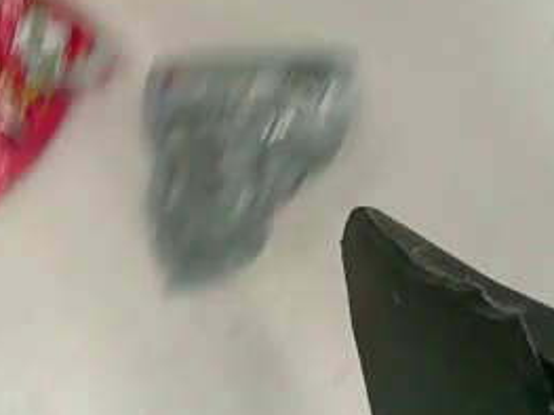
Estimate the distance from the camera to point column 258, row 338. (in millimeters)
355 millimetres
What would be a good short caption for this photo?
A gripper's blurry view of a shiny grey item and a red one on a pale surface.
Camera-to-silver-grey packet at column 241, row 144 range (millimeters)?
339 millimetres
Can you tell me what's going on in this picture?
A dark gripper finger points toward a blurry, crinkled grey item on a pale surface, with part of a red, multicoloured item at the left edge.
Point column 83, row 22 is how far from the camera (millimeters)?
346 millimetres
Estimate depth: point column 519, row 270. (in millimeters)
365 millimetres
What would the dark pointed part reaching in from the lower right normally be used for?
gripping and picking things up
